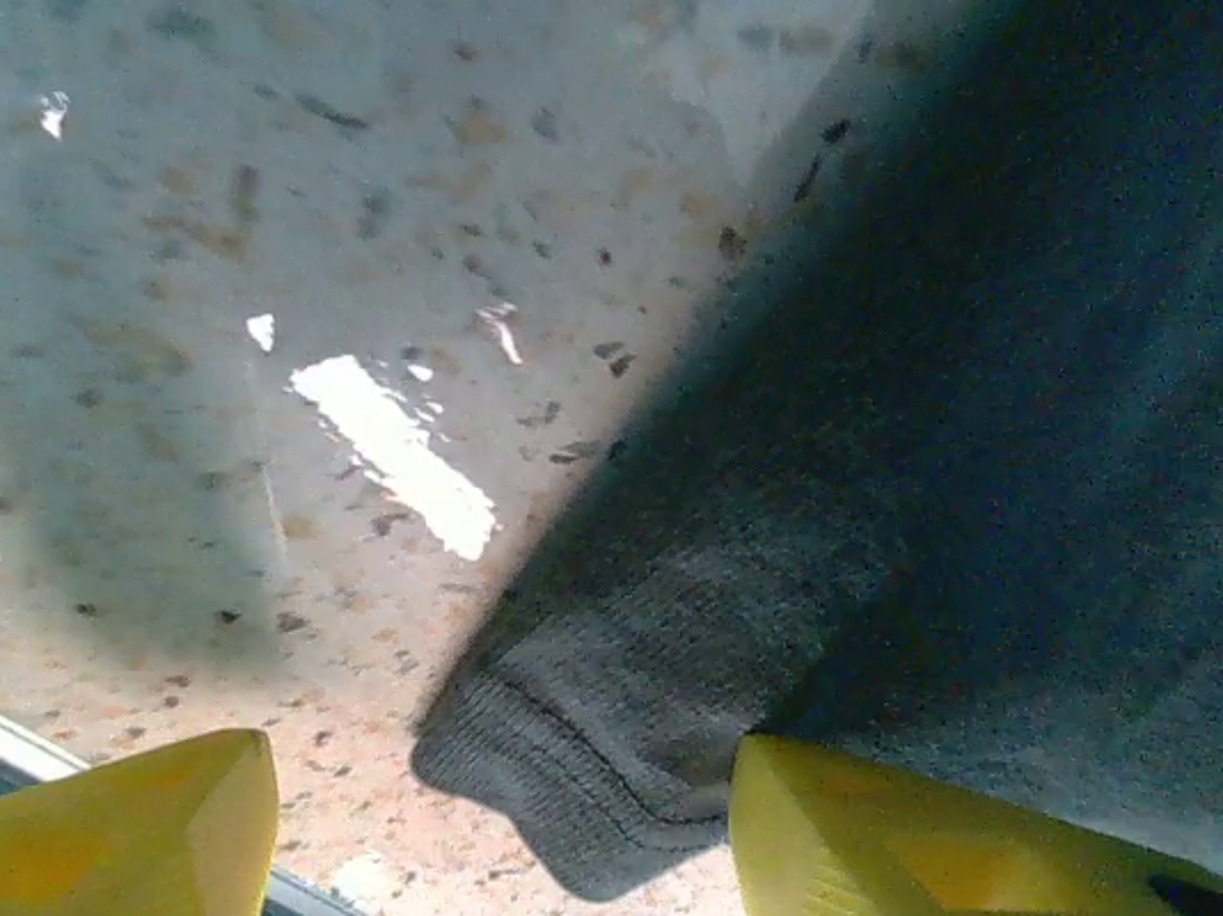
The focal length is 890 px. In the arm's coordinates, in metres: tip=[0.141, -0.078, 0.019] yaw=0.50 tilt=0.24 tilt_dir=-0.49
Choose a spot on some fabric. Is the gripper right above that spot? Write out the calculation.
Fabric: pixel (910, 532)
Going straight down, the gripper lands at: (490, 691)
Offset right in the picture ≈ 0.042 m
Offset up in the picture ≈ 0.023 m
Picture right, in the arm's axes = (cos(yaw), sin(yaw)) = (cos(0.50), sin(0.50)) = (0.878, 0.479)
Picture up, in the arm's axes = (-sin(yaw), cos(yaw)) = (-0.479, 0.878)
Move = offset right × picture right + offset up × picture up = 0.042 × (0.878, 0.479) + 0.023 × (-0.479, 0.878) = (0.026, 0.040) m
New position = tip + move = (0.141, -0.078) + (0.026, 0.040) = (0.167, -0.038) m
Length of the move = √(0.026² + 0.040²) = 0.048 m
Lined up (within 0.02 m)? 0.048 ≥ 0.02, so no
